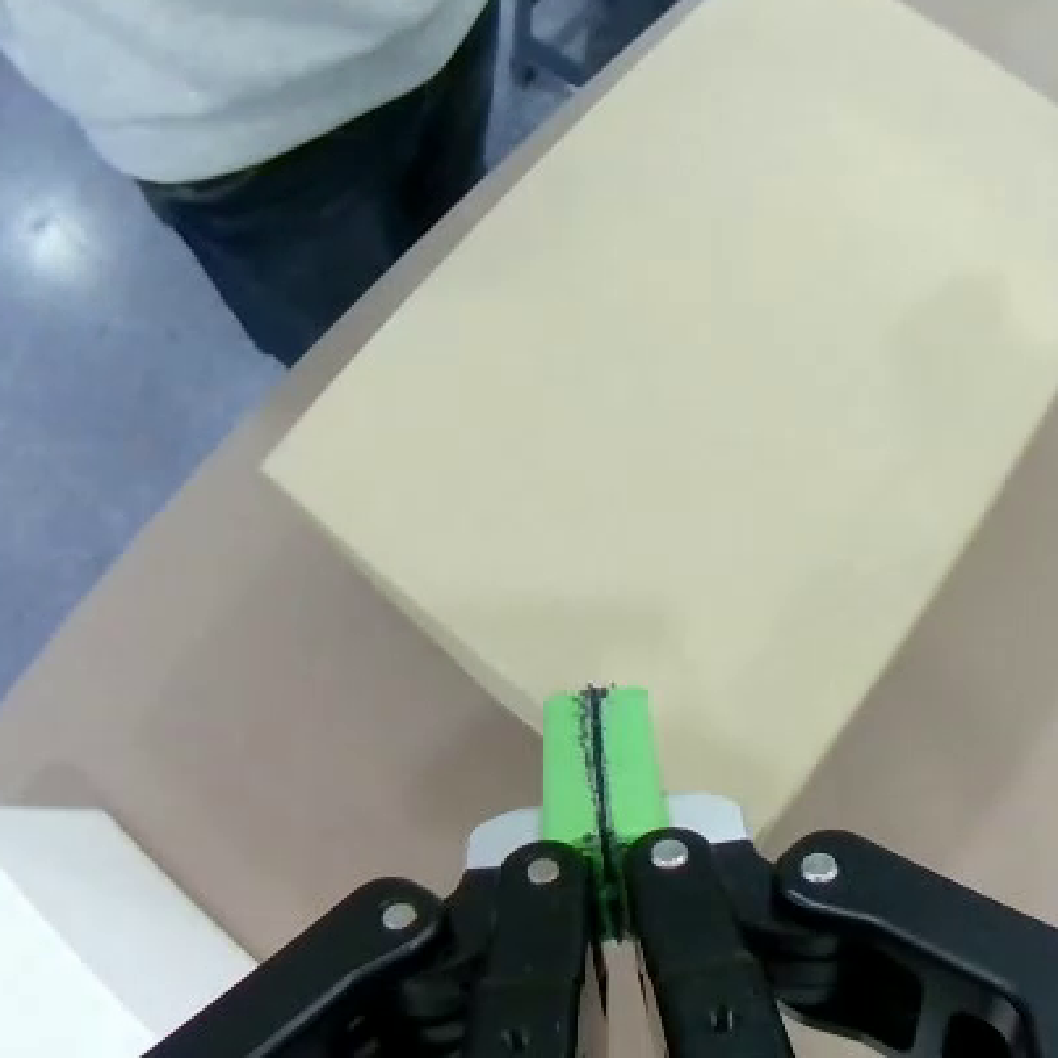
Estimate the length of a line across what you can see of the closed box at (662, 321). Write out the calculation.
Actual span ≈ 21.4 cm
Endpoints: (496, 203), (968, 540)
Apparent span = √((968 − 496)² + (540 − 203)²) = 580 px
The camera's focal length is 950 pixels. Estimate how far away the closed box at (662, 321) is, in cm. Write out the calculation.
Depth = focal length × actual span ÷ apparent span = 950 × 21.4 ÷ 580 = 35.1 cm
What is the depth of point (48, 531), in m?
1.33
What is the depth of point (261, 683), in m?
0.41
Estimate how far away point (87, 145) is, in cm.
148.6
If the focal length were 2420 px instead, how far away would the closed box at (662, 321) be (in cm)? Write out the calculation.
Depth = focal length × actual span ÷ apparent span = 2420 × 21.4 ÷ 580 = 89.3 cm
